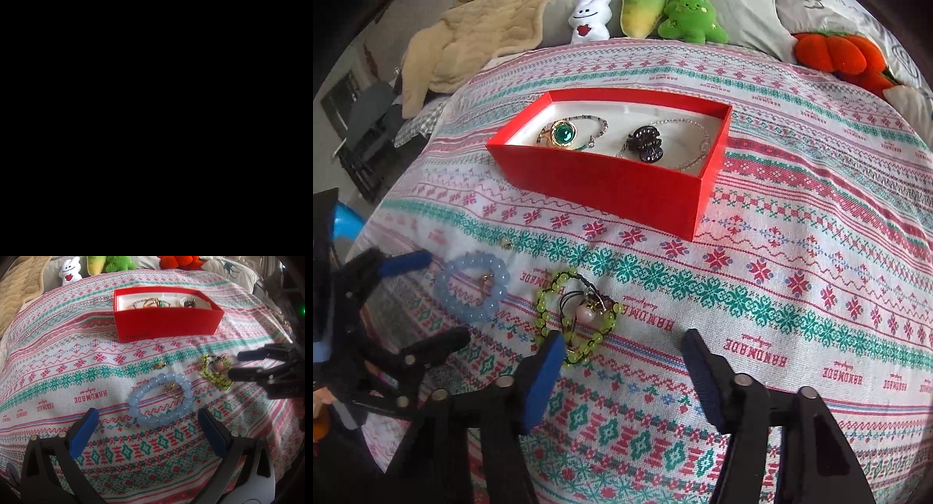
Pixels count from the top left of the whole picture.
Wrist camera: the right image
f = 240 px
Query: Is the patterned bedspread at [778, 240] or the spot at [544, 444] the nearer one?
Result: The spot at [544, 444] is closer to the camera.
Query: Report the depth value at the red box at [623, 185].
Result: Its depth is about 0.137m.
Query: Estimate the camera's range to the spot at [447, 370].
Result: 0.121m or so.
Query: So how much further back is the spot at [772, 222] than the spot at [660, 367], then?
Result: Around 0.033m deeper.
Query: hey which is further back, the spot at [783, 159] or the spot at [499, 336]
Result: The spot at [783, 159], it's more distant.
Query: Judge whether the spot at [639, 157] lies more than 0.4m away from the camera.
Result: No
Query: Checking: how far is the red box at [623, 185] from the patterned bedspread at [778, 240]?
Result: About 0.110m.
